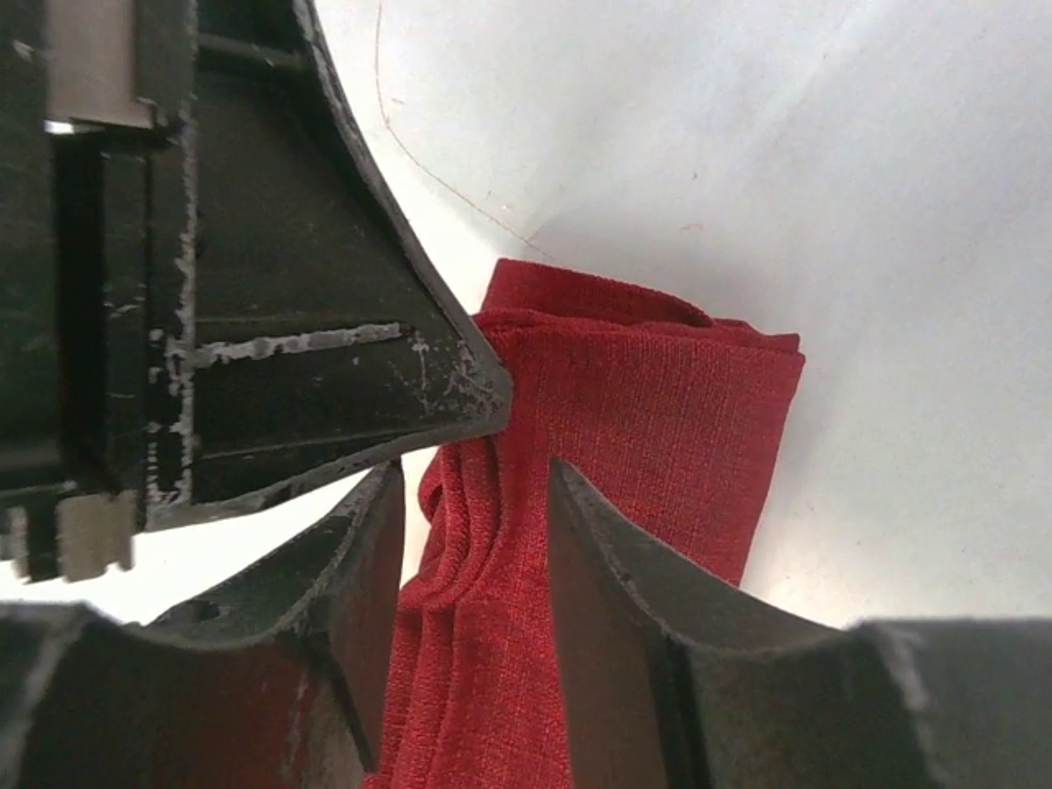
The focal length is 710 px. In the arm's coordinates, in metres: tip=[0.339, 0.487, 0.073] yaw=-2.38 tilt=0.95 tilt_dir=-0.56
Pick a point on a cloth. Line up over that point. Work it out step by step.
Cloth: pixel (651, 385)
Where the gripper would land: (519, 462)
Offset right in the image ≈ 0.034 m
Offset up in the image ≈ 0.020 m
Image right, in the arm's axes = (cos(yaw), sin(yaw)) = (cos(-2.38), sin(-2.38)) = (-0.724, -0.690)
Image up, in the arm's axes = (-sin(yaw), cos(yaw)) = (0.690, -0.724)
Move = offset right * image right + offset up * image up = 0.034 * (-0.724, -0.690) + 0.020 * (0.690, -0.724) = (-0.011, -0.038) m
Goal = tip + move = (0.339, 0.487) + (-0.011, -0.038) = (0.328, 0.449) m
Length of the move = sqrt((-0.011)^2 + (-0.038)^2) = 0.040 m
Lined up already (within 0.02 m)? 0.040 >= 0.02, so no
